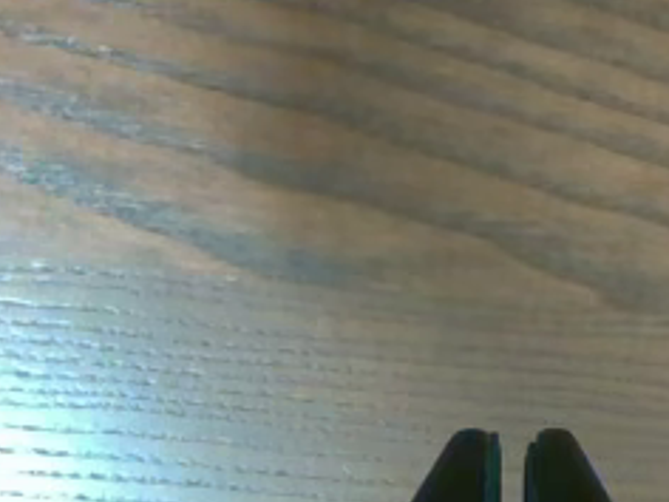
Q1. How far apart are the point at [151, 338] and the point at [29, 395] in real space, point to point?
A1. I get 2.5cm.

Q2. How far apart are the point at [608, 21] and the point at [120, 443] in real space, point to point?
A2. I get 14.5cm.

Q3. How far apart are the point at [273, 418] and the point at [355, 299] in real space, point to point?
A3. I get 3.1cm.

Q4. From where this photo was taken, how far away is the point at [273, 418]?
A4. The depth is 21.2cm.

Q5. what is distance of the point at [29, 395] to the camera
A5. Looks like 20.5cm.

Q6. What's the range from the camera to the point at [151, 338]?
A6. Depth: 20.7cm.

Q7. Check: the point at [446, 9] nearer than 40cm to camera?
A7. Yes.

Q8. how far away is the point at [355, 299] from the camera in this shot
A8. The point at [355, 299] sits about 21.2cm away.

